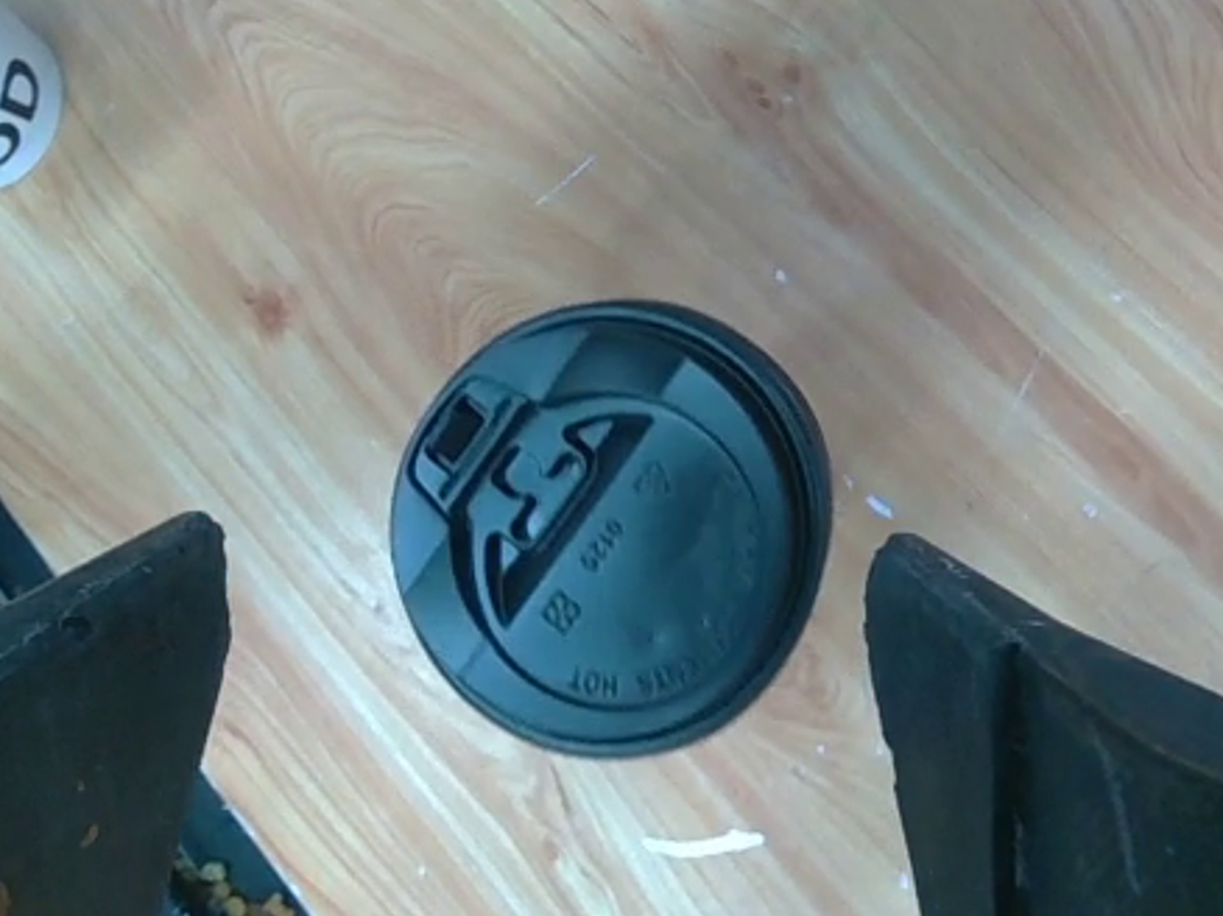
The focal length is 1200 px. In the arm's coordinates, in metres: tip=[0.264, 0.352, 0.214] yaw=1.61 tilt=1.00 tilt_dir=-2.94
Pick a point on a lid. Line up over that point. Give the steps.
Lid: pixel (615, 492)
Going straight down, the gripper lands at: (663, 538)
Error right in the image ≈ -0.009 m
Error up in the image ≈ 0.008 m
Image right, in the arm's axes = (cos(yaw), sin(yaw)) = (cos(1.61), sin(1.61)) = (-0.039, 0.999)
Image up, in the arm's axes = (-sin(yaw), cos(yaw)) = (-0.999, -0.039)
Move = error right × image right + error up × image up = -0.009 × (-0.039, 0.999) + 0.008 × (-0.999, -0.039) = (-0.008, -0.009) m
Target = tip + move = (0.264, 0.352) + (-0.008, -0.009) = (0.256, 0.343) m
Length of the move = √((-0.008)² + (-0.009)²) = 0.012 m
Lined up to begin with (within 0.02 m)? 0.012 < 0.02, so yes
